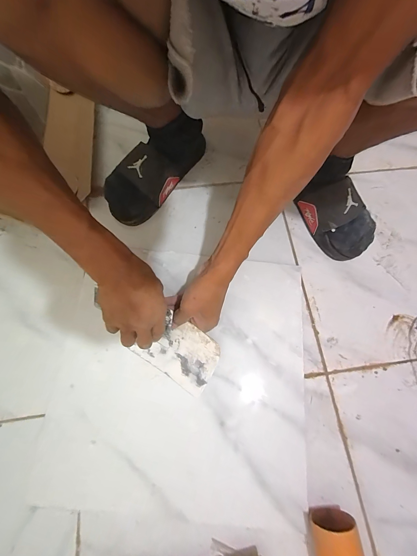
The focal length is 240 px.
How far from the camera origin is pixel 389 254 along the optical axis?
48.2cm

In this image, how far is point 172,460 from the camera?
0.347 m

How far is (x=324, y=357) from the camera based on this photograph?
0.418m

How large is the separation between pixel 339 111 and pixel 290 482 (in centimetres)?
47.3

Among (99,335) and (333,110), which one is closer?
(333,110)

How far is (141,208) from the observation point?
460 mm

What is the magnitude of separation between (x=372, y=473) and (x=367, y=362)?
0.159 meters

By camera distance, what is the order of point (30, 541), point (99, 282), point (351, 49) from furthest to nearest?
point (30, 541), point (99, 282), point (351, 49)

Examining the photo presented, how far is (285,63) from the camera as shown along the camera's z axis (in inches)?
12.40

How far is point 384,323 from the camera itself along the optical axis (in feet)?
1.431

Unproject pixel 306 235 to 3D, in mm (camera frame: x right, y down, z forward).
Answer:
(201, -87, 493)

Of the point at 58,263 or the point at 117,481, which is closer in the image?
the point at 117,481

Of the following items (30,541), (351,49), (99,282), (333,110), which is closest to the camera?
(351,49)

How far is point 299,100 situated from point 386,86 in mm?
80

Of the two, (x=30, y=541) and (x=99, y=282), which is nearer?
(x=99, y=282)

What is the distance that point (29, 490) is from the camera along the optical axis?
0.342m

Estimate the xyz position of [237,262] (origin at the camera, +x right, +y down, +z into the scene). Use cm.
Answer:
(4.1, -2.2, 33.3)

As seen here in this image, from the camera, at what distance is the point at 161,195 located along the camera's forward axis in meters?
0.481

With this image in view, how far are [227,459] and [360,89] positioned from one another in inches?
18.70

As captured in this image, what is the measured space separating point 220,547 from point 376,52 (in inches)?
22.76

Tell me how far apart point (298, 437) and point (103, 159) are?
2.119 ft

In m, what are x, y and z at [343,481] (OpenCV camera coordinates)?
(0.202, 0.304, 0.360)

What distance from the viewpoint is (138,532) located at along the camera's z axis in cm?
32.9
